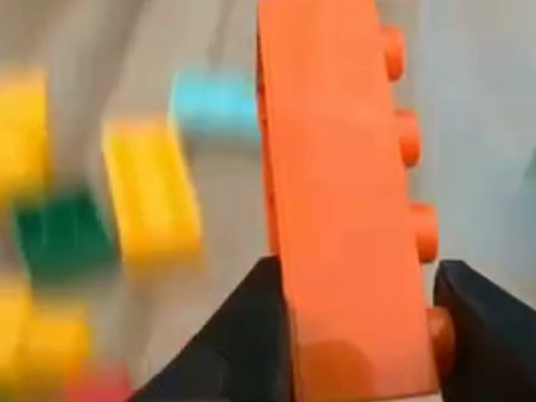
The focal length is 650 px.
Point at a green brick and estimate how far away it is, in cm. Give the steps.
Pixel: (63, 241)
Edges: (20, 252), (99, 220)
Size in the image = √((99 − 20)² + (252 − 220)²) = 85 px
Actual size ≈ 2.9 cm
Distance from the camera = focal length × actual size ÷ size in the image = 650 × 2.9 ÷ 85 = 22.2 cm
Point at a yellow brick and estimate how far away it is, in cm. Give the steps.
Pixel: (150, 184)
Edges: (112, 198), (190, 183)
Size in the image = √((190 − 112)² + (198 − 183)²) = 79 px
Actual size ≈ 3.1 cm
Distance from the camera = focal length × actual size ÷ size in the image = 650 × 3.1 ÷ 79 = 25.5 cm
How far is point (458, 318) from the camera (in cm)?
8.9
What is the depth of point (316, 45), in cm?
10.8
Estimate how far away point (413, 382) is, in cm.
8.7
